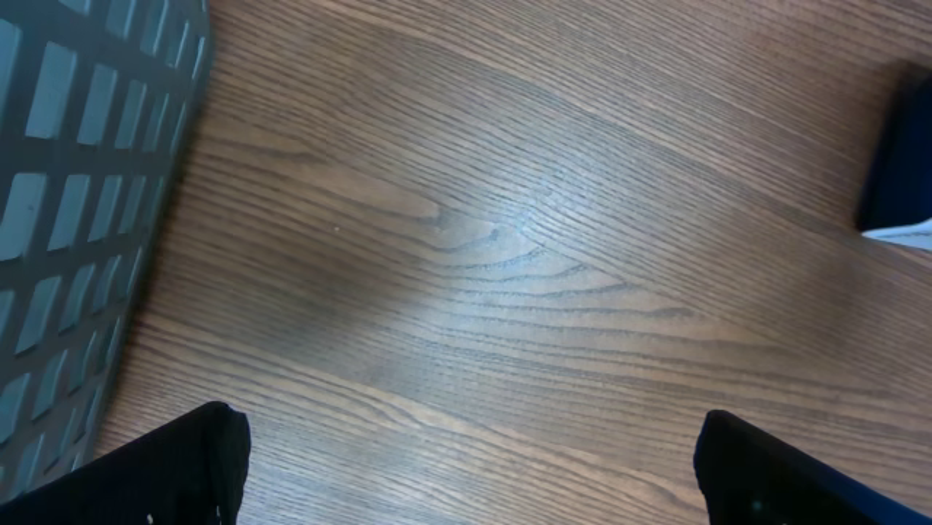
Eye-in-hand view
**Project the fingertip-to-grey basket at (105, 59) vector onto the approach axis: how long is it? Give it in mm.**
88mm

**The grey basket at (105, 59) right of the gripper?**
Nope

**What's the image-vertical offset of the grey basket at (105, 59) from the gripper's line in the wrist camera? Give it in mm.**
Up by 65mm

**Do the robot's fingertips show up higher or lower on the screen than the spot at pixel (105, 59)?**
Lower

